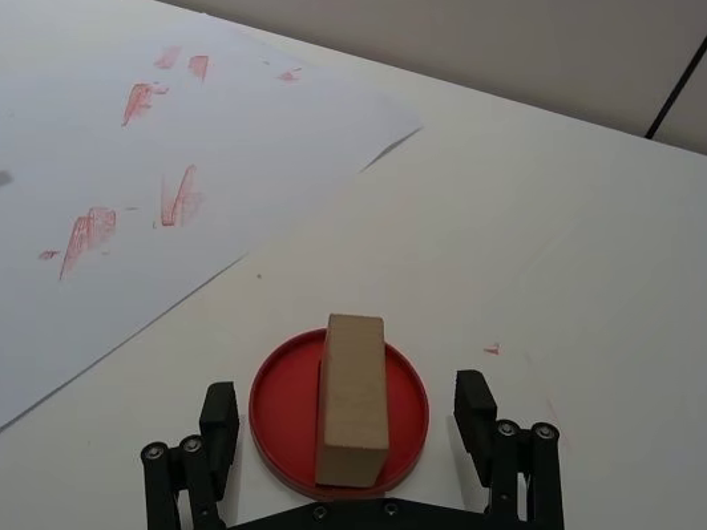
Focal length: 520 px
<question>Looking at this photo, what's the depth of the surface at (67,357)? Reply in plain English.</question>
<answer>The surface at (67,357) lies at roughly 7.8 inches from the camera.</answer>
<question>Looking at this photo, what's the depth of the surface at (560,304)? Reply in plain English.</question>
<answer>The surface at (560,304) lies at roughly 9.9 inches from the camera.</answer>
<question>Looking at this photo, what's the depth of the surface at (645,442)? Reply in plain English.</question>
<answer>The surface at (645,442) lies at roughly 8.2 inches from the camera.</answer>
